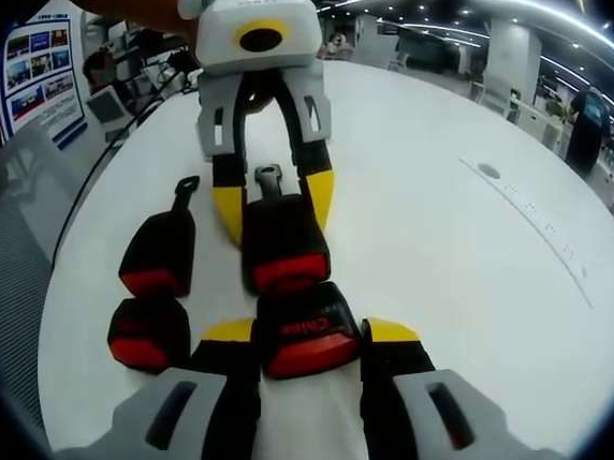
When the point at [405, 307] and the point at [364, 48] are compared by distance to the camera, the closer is the point at [405, 307].
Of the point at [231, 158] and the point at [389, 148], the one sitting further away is the point at [389, 148].
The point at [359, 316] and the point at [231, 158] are 5 in apart.
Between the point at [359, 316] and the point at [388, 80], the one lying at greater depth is the point at [388, 80].
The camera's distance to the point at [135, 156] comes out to 13 in.
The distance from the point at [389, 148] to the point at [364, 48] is 57 in.
